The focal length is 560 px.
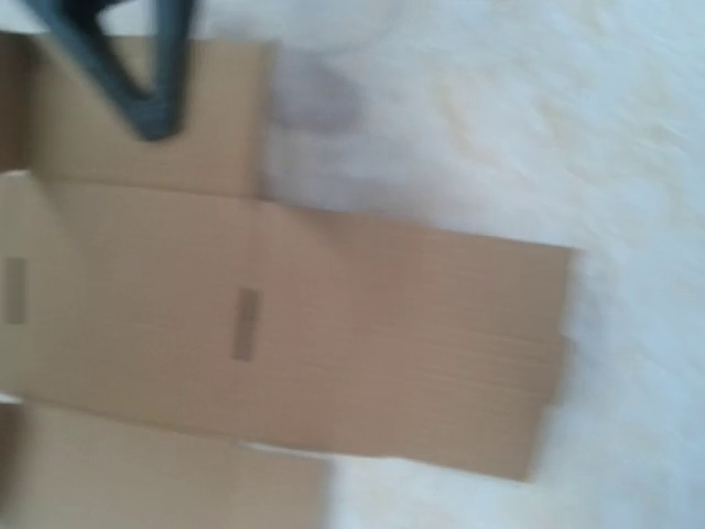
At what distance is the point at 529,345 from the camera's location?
0.683ft

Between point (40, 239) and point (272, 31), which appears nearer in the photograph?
point (40, 239)

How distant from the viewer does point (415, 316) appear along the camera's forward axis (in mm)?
216

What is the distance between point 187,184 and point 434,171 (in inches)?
4.73

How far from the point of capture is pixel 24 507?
0.215 m

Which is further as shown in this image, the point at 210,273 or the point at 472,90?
the point at 472,90

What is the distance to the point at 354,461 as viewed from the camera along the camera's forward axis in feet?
0.750

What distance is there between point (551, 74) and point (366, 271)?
16.6 centimetres

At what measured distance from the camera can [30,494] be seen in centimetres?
21.7

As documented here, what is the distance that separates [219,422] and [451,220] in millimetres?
138

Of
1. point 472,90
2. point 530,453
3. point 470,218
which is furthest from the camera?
point 472,90

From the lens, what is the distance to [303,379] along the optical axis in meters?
0.222

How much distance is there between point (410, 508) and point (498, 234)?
130 millimetres

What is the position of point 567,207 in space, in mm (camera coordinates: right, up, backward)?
(108, 28, -264)

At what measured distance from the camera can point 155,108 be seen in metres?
0.199

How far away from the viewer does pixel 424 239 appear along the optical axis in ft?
0.698

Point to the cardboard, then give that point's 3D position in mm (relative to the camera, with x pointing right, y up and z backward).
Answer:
(329, 330), at (-7, -25, -219)

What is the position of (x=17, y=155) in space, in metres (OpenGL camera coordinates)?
(-0.135, 0.045, -0.208)
